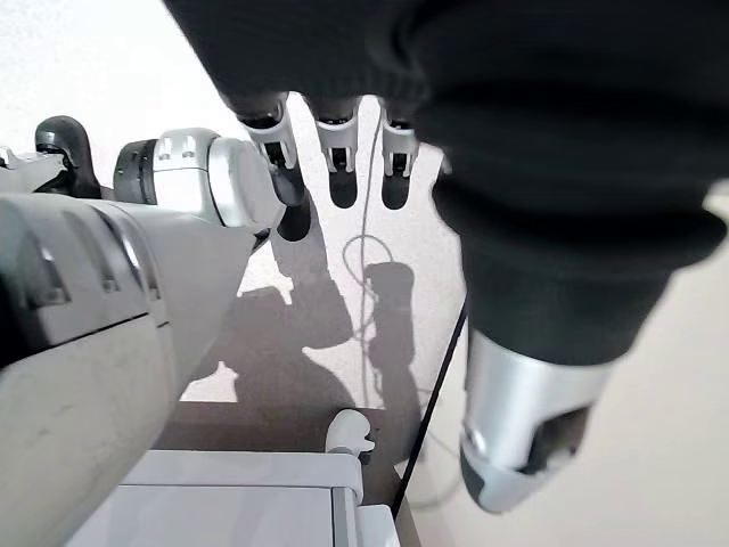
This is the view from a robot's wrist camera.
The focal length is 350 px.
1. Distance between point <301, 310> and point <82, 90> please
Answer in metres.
Approximately 0.484 m.
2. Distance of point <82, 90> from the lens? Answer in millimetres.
Close to 538 mm.
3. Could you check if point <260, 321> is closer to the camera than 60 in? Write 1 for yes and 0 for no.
1
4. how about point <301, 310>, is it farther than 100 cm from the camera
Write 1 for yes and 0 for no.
0
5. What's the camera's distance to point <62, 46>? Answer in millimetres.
About 518 mm from the camera.
